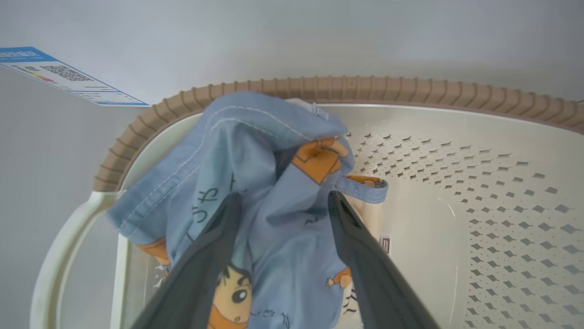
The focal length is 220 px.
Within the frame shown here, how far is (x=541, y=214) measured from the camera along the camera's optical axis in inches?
5.30

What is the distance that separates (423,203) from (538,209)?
81 mm

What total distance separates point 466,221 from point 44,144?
1.585 ft

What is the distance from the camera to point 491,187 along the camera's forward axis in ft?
0.525

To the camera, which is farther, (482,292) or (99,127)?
(99,127)

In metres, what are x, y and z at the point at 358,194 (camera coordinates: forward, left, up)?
(0.166, -0.050, -0.026)

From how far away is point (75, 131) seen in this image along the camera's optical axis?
266mm

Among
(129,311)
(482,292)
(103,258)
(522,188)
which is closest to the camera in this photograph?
(129,311)

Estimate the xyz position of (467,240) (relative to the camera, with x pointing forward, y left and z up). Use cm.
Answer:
(19.8, -15.9, -7.3)

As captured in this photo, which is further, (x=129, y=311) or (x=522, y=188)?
(x=522, y=188)

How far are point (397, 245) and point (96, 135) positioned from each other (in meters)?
0.354

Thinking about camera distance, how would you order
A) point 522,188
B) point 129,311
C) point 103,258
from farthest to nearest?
point 103,258
point 522,188
point 129,311

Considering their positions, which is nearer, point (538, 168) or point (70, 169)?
point (538, 168)

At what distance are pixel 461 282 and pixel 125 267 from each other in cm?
25.8

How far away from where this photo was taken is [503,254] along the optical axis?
0.553ft

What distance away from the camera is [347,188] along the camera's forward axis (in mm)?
166

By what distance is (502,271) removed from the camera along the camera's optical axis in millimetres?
170

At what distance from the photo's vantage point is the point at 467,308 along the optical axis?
0.189 meters

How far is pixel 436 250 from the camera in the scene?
0.203 m

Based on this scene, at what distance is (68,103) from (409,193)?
0.413m

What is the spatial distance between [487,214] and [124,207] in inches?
9.95

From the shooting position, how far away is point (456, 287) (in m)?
0.196

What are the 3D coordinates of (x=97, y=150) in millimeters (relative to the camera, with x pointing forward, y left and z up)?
(259, 230, 11)
